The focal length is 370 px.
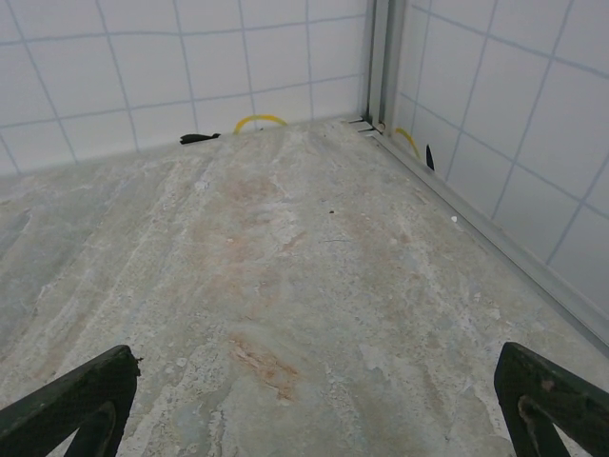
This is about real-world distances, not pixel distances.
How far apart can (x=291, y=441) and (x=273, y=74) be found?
406mm

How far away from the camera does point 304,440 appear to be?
7.11 inches

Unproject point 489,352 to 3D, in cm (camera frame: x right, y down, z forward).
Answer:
(10.5, 7.2, 21.4)

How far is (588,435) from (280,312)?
18.9cm

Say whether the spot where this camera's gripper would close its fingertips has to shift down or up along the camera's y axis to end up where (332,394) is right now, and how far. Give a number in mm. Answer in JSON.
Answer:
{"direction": "down", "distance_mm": 54}

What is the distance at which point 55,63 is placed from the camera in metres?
0.378

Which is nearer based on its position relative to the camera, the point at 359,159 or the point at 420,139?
the point at 359,159

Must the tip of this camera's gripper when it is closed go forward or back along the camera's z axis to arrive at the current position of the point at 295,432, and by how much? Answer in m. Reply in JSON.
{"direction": "forward", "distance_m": 0.088}

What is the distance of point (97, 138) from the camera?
0.433 metres

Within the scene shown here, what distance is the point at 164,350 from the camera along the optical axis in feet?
0.724

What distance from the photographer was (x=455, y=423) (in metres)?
0.185

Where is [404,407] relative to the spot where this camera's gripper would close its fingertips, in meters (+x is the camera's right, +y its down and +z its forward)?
(0.048, 0.057, 0.097)

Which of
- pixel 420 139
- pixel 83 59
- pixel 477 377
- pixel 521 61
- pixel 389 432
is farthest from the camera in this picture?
pixel 420 139

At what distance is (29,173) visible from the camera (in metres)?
0.387

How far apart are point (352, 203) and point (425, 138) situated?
0.188 m

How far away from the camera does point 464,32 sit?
35.6 cm

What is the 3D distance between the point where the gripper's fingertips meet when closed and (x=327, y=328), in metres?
0.138

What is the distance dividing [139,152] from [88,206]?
0.130 m

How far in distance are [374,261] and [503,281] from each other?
3.52 inches

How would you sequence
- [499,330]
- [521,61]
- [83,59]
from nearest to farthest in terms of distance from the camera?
[499,330]
[521,61]
[83,59]

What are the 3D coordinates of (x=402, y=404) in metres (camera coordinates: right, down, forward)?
(0.049, 0.091, 0.193)

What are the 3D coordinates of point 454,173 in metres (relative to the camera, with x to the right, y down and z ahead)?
(0.166, -0.063, 0.422)

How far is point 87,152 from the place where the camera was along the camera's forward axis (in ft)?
1.438

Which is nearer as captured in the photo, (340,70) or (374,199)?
(374,199)

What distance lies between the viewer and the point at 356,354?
0.707ft

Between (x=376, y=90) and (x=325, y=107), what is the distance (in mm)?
70

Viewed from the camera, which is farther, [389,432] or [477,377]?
[477,377]
